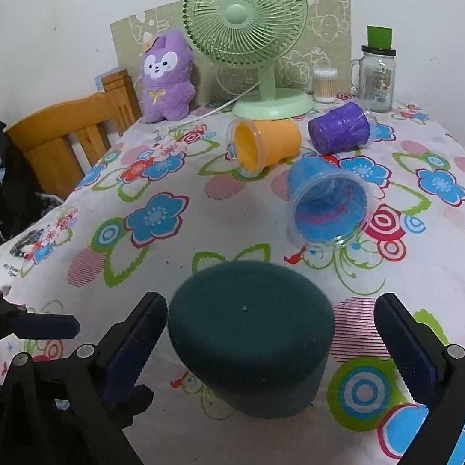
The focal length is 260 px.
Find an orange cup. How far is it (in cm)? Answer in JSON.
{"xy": [261, 144], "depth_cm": 29.6}
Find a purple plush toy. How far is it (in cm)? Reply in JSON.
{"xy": [168, 90], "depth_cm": 49.8}
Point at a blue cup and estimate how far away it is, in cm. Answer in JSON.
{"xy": [330, 198], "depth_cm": 27.7}
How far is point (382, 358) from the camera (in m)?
0.161
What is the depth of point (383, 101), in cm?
46.6
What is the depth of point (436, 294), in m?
0.190
